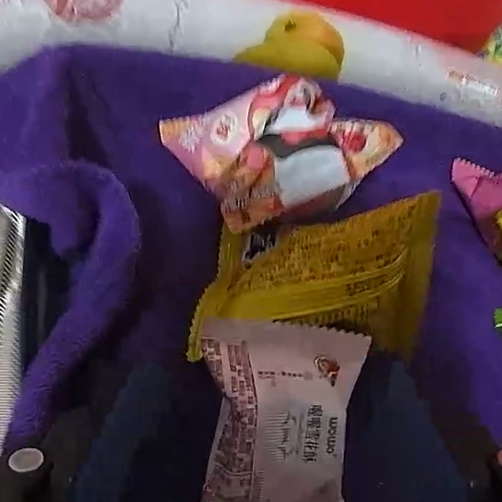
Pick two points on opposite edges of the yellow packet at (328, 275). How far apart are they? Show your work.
Physical span ≈ 7.3 cm
Edges: (216, 278), (430, 274)
Span in pixels = √((430 − 216)² + (278 − 274)²) = 214 px
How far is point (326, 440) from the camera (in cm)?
13.9
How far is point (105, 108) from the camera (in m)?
0.185
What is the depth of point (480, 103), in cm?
25.8
